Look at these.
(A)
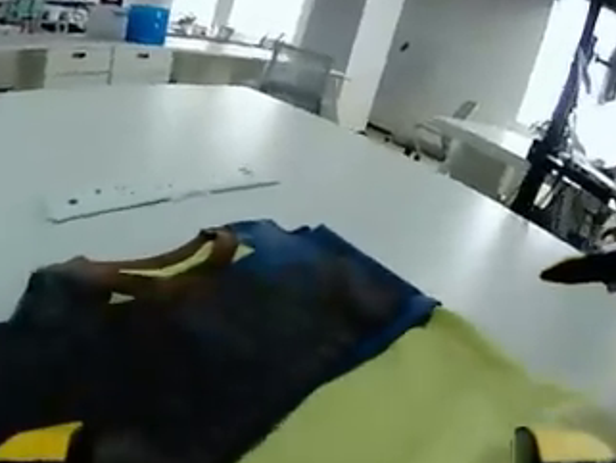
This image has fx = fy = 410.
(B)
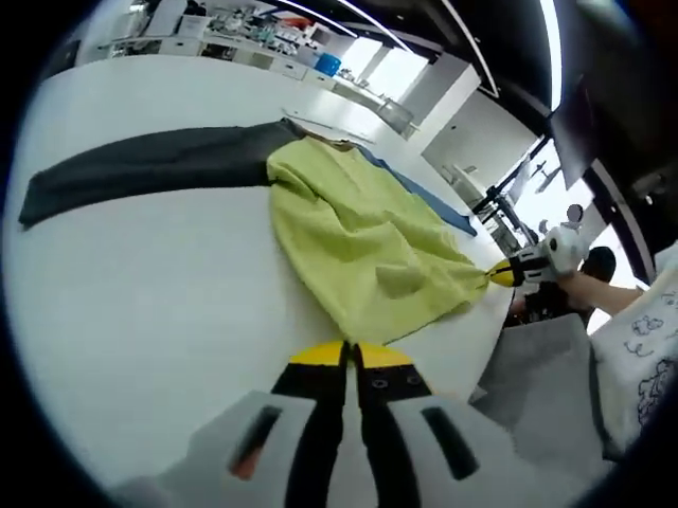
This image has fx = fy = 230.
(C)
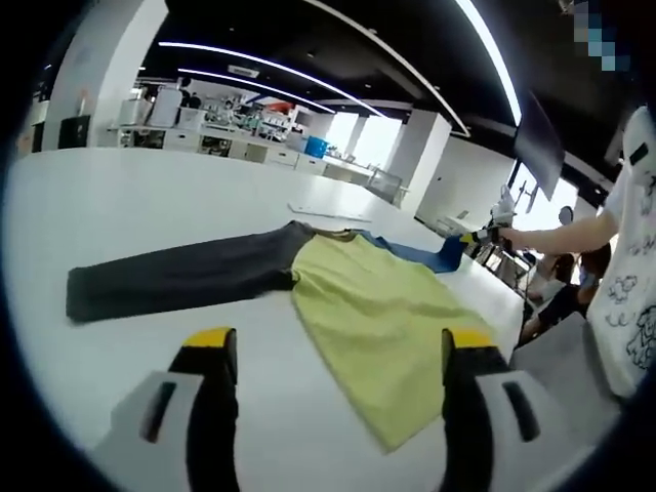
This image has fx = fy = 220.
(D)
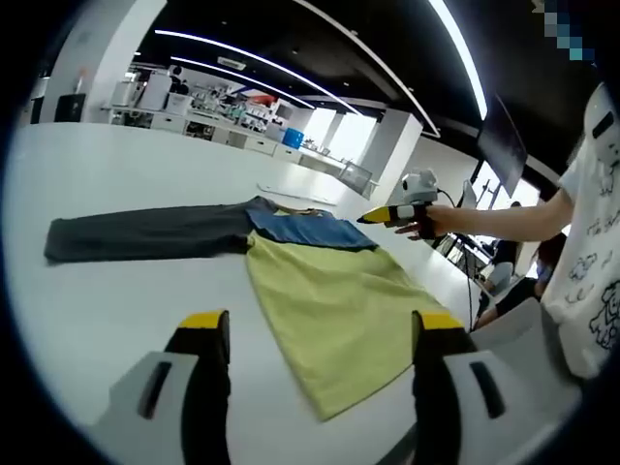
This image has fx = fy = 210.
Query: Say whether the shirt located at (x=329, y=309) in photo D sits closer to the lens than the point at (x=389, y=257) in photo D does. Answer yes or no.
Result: Yes
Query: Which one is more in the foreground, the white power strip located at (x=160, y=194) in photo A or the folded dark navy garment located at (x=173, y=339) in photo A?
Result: The folded dark navy garment
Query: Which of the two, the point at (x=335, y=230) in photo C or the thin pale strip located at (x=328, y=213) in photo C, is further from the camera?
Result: The thin pale strip located at (x=328, y=213) in photo C
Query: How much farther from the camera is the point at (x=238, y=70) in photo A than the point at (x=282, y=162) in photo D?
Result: 193.3 cm
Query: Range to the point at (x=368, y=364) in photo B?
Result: 8.8 cm
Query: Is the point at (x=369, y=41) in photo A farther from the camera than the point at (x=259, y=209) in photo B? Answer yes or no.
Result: Yes
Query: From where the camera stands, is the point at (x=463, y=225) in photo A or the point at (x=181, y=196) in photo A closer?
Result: The point at (x=181, y=196) in photo A
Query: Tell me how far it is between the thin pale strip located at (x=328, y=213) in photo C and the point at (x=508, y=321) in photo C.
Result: 60.6 cm
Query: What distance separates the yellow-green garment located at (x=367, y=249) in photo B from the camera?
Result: 20.4 cm
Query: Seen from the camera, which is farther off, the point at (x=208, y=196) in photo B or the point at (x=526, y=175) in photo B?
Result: The point at (x=526, y=175) in photo B
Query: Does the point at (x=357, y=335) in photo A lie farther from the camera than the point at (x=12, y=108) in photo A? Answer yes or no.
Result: No
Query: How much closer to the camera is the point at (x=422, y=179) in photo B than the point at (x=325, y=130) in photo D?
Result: 566.0 cm
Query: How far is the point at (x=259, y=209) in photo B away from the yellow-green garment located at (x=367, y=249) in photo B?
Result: 10.9 cm
